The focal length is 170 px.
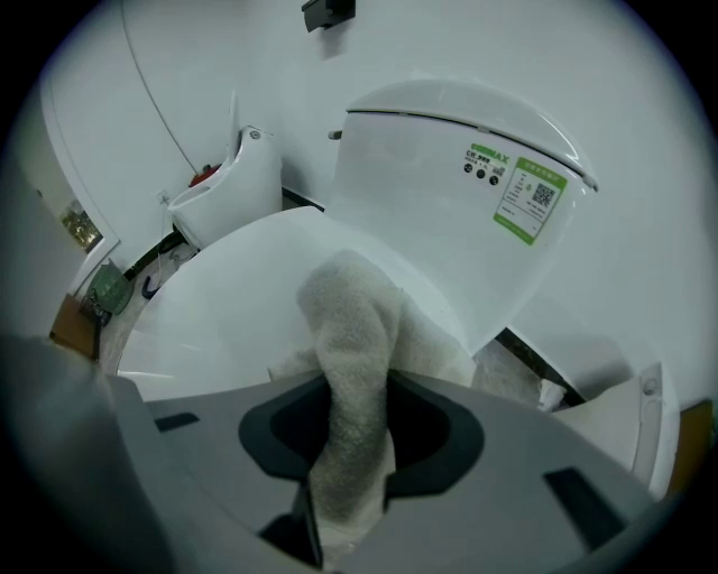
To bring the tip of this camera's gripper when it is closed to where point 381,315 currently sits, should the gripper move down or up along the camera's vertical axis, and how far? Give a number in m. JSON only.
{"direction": "up", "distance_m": 0.036}

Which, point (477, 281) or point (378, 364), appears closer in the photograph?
point (378, 364)

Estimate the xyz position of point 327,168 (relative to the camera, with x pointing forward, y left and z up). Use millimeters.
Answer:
(744, 189, 614)

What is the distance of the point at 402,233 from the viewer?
10.02 inches

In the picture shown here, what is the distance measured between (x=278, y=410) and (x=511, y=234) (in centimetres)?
22.8

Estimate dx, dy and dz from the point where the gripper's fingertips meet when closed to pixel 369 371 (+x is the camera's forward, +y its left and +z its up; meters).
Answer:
(-0.014, -0.010, 0.005)

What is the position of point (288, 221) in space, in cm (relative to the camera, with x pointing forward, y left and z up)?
(24.4, 11.9, 10.7)

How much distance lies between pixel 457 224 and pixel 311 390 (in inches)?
8.70

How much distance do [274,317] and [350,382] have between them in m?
0.134

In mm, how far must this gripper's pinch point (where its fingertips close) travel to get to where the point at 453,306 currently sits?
176

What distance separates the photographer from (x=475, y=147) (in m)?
0.127

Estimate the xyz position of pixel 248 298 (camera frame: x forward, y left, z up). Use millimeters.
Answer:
(188, 146, -12)

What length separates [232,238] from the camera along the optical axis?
230 mm

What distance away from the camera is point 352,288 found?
0.356ft

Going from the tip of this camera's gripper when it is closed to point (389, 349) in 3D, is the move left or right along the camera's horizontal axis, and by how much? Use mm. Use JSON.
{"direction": "right", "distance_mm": 23}

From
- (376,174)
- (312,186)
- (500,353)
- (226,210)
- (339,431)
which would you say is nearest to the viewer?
(339,431)

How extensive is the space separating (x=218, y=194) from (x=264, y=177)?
0.227 m

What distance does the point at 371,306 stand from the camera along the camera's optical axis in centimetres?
10.6

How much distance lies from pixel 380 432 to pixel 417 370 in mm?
48

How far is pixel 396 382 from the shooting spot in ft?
0.280

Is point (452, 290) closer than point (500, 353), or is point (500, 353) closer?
point (452, 290)

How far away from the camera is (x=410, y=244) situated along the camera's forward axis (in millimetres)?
253

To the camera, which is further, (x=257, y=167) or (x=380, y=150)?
(x=257, y=167)

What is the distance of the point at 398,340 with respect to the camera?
11.1 centimetres

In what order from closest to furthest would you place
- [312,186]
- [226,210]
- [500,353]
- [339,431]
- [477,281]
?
[339,431] → [477,281] → [500,353] → [226,210] → [312,186]

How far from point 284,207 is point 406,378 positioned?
1425 mm

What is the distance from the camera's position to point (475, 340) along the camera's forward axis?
19.4 cm
